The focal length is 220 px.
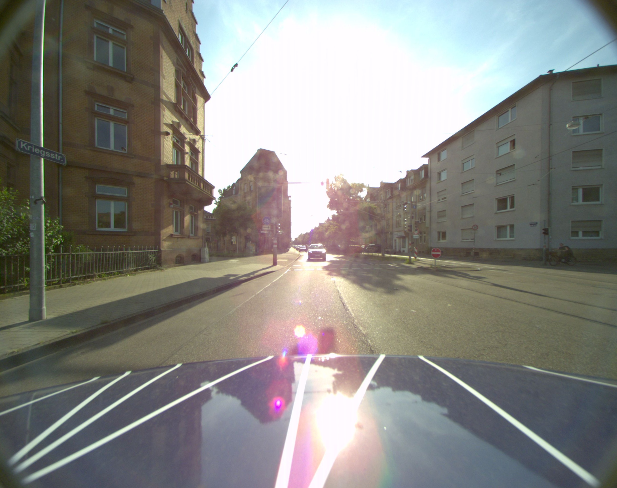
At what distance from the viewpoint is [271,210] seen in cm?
1568

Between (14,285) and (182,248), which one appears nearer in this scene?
(14,285)

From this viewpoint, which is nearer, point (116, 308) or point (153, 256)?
point (116, 308)

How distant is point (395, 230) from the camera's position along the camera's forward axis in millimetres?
44423

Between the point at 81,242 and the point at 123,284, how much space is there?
12.4 ft

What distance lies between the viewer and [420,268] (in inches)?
519

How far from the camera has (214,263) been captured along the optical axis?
16.2 m

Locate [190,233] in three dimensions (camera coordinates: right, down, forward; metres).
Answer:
(-7.71, -0.85, 14.03)

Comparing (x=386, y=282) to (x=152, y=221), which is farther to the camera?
(x=152, y=221)

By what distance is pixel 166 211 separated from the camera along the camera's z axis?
11661 millimetres

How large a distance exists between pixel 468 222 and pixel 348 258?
15.9 meters

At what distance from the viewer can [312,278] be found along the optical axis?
1027cm

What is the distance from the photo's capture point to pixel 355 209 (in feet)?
102

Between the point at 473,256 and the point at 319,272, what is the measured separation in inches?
898

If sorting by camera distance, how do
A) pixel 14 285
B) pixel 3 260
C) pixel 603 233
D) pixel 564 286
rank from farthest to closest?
pixel 603 233
pixel 564 286
pixel 14 285
pixel 3 260

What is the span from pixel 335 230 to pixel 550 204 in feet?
95.5

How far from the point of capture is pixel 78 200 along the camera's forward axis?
932cm

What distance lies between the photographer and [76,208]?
30.1 feet

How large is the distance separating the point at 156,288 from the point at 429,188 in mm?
37022

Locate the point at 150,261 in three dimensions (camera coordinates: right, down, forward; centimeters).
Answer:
(-754, 73, 1026)

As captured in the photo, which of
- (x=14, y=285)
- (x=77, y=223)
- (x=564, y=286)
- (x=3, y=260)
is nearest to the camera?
(x=3, y=260)

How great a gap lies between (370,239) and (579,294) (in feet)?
174

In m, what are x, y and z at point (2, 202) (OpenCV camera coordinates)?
(-6.78, -0.96, 4.77)
